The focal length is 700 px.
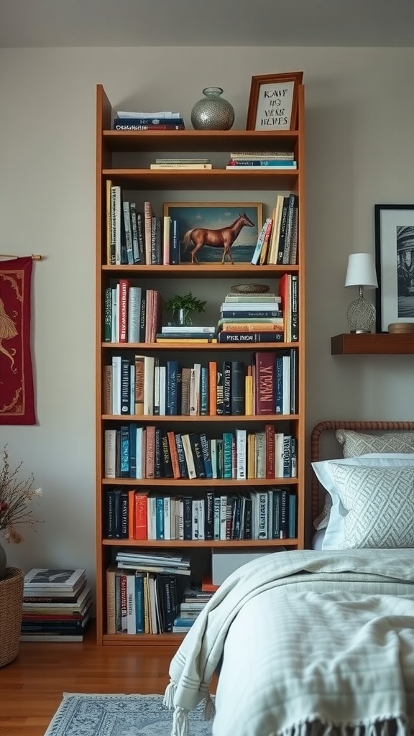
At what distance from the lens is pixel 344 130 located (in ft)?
11.2

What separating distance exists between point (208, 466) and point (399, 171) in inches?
66.7

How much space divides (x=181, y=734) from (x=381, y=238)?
2.35 meters

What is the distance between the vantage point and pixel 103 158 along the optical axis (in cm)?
318

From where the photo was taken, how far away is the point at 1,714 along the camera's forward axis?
244 centimetres

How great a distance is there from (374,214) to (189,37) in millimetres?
1213

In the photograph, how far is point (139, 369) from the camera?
3.14m

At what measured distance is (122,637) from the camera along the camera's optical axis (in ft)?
10.2

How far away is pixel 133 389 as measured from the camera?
3.15 metres

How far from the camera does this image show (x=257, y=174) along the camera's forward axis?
3.10 meters

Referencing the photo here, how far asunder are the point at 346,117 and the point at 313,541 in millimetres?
2040

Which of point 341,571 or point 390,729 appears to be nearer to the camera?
point 390,729

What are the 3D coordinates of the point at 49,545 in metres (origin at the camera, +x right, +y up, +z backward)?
(-0.76, -0.87, -3.42)

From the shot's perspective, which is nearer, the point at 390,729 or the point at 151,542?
the point at 390,729

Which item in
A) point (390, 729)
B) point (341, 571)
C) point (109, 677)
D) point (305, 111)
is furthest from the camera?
point (305, 111)

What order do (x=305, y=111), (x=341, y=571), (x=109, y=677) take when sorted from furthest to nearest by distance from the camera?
1. (x=305, y=111)
2. (x=109, y=677)
3. (x=341, y=571)

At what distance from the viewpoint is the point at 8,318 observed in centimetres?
341

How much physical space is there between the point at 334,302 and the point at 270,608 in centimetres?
184

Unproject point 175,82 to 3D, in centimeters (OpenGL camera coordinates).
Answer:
(-15, 138, -340)

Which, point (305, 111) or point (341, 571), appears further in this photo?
point (305, 111)

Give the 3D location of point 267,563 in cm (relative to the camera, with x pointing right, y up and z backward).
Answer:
(19, -63, -224)

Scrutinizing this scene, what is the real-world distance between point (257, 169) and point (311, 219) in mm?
438

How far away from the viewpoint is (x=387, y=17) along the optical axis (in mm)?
3119
